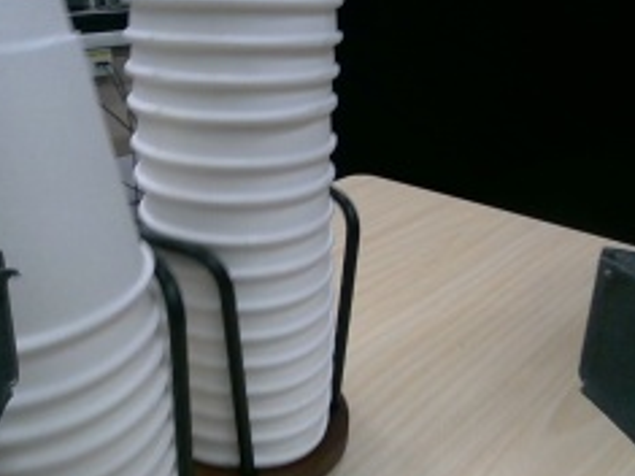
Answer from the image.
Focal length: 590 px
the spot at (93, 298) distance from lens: 17 cm
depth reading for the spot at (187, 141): 21 cm
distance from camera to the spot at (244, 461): 26 cm
